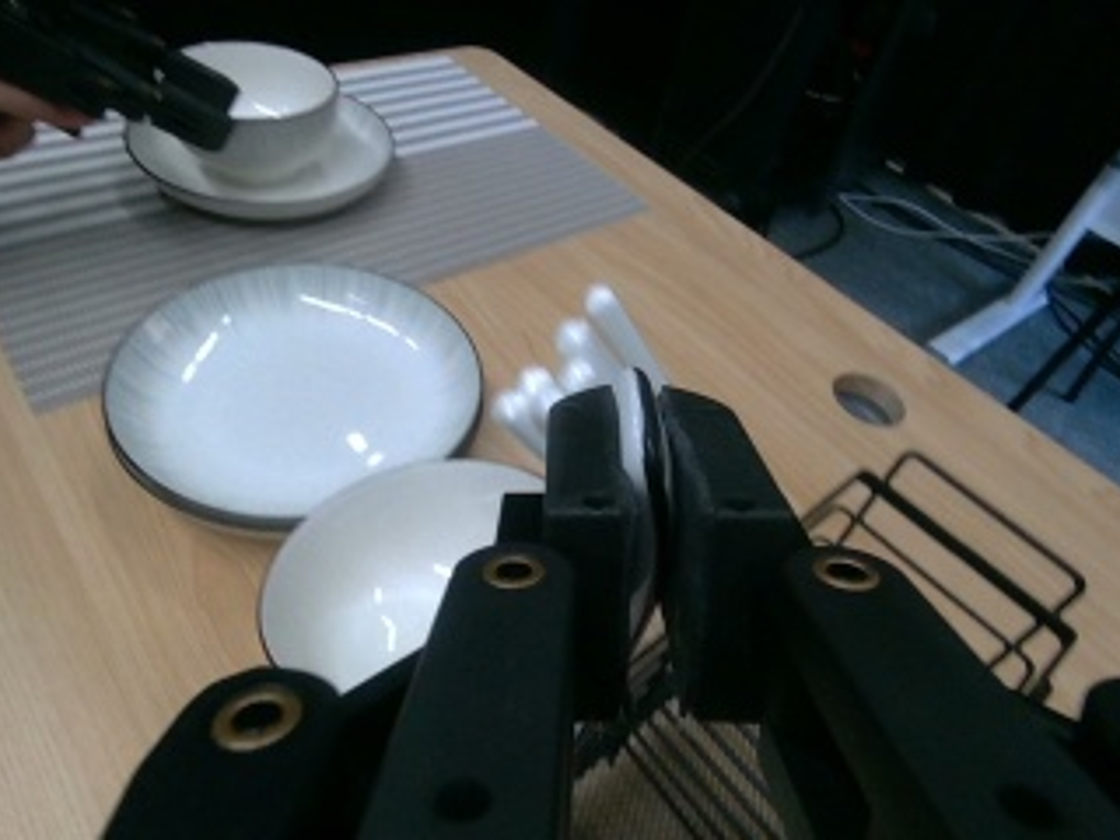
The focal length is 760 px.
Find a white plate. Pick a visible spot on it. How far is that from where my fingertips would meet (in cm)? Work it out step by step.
Where the fingertips would meet: pixel (619, 463), depth ≈ 11.2 cm
White plate: pixel (295, 379), depth ≈ 41.1 cm
Forward = object depth − fingertip depth = 41.1 − 11.2 = 29.9 cm
Right of the fingertips ≈ -15.1 cm
Down from the fingertips ≈ -2.8 cm
Straight-line distance = √(forward² + right² + down²) = √(29.9² + (-15.1)² + (-2.8)²) = 33.6 cm
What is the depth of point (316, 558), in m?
0.274
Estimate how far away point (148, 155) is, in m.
0.512
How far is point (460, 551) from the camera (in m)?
0.299
